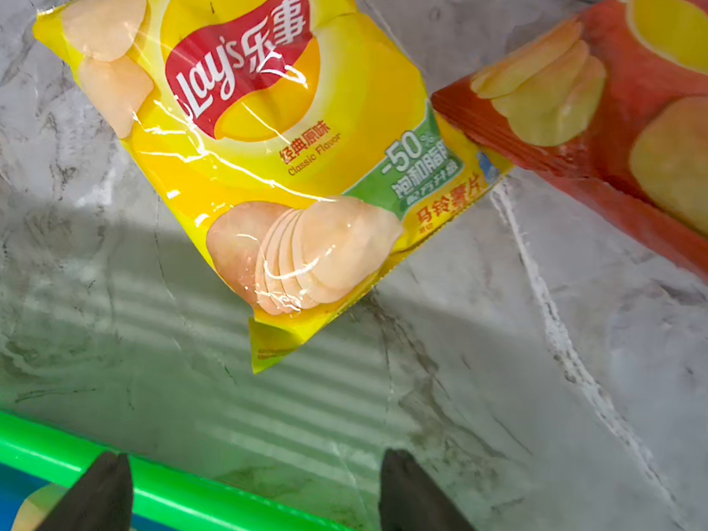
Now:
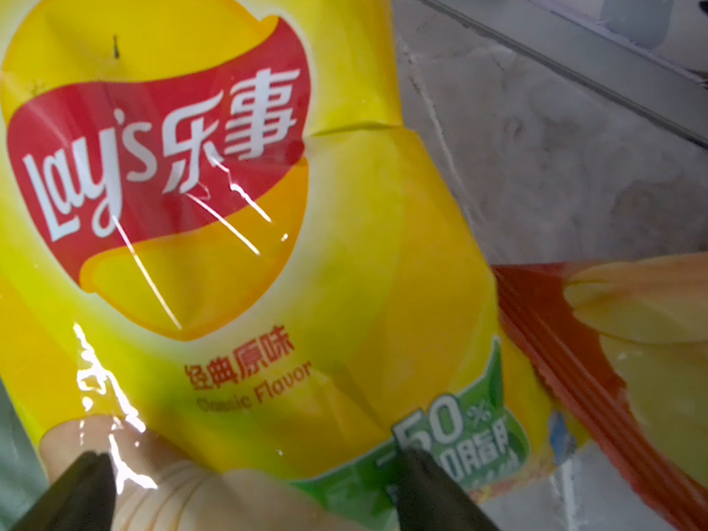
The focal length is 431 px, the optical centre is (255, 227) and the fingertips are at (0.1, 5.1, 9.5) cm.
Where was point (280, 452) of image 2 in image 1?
[333, 180]
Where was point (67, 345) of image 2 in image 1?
[210, 174]
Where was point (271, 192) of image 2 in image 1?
[305, 58]
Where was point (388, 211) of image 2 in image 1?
[359, 51]
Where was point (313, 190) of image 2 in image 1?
[321, 50]
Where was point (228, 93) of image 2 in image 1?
[270, 15]
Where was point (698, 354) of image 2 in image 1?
[529, 84]
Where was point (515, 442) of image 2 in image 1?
[454, 157]
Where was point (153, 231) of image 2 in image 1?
[249, 89]
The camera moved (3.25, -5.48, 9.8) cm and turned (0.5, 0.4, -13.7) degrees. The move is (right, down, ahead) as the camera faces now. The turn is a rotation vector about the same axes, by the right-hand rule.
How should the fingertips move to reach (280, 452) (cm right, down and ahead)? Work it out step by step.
Same point in image 1: (333, 180)
Lens distortion: small
Without the rotation = (333, 180) rotated by (-0.5, -0.4, 13.7) degrees = (338, 203)
Shift in y = 203 - 452 = -249 px
Pixels from centre = 203 - 227 = -24 px
Depth = (focal length * move down - pixels from centre * move ahead) / shift = (431 * (-5.48) - (-24) * 9.8) / (-249) = (-2361.88 - (-235.2)) / (-249) = -2126.68 / (-249) = 8.5 cm
Right of the camera ~ 0.5 cm
Down from the camera ~ 4.2 cm
Offset = (right, down, depth) - fingertips = (0.5, 4.2, 8.5) - (0.1, 5.1, 9.5) = (0.4, -0.9, -1.0) cm
Would the fingertips close on that exact spot? maybe
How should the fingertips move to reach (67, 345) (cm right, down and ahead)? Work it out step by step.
Same point in image 1: (210, 174)
Lens distortion: small, but non-square pixels can throw off triangulation
Depth by eye ~ 10.9 cm
Right of the camera ~ -4.8 cm
Down from the camera ~ 2.8 cm
Offset = (right, down, depth) - fingertips = (-4.8, 2.8, 10.9) - (0.1, 5.1, 9.5) = (-4.9, -2.3, 1.4) cm
Would the fingertips close on that exact spot? no
